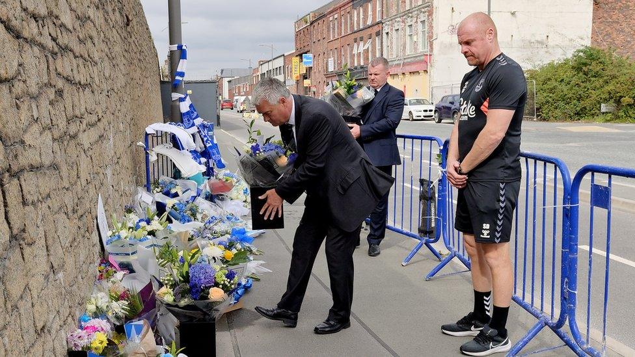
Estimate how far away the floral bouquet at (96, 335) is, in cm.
325.2
